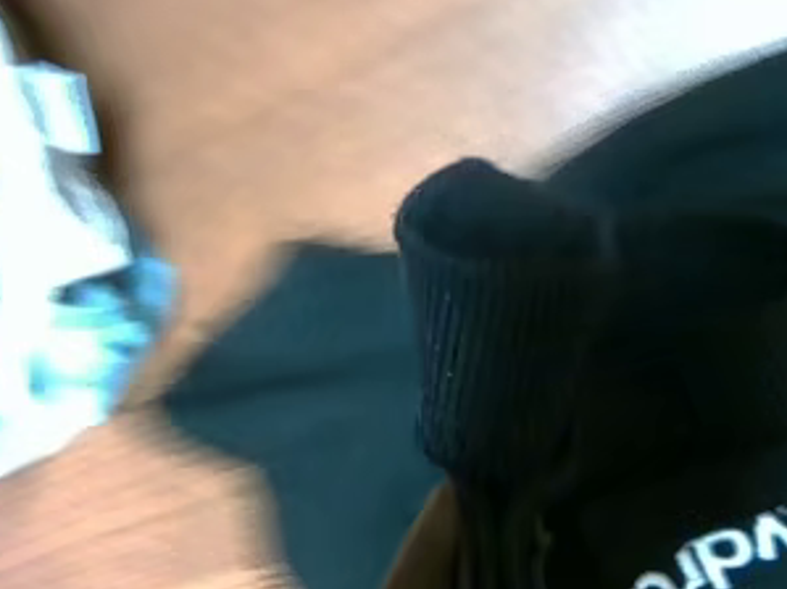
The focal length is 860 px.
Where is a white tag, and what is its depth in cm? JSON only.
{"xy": [53, 85], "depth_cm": 37.4}
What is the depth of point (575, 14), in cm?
37.8
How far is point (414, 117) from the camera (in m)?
0.40
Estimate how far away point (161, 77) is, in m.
0.43
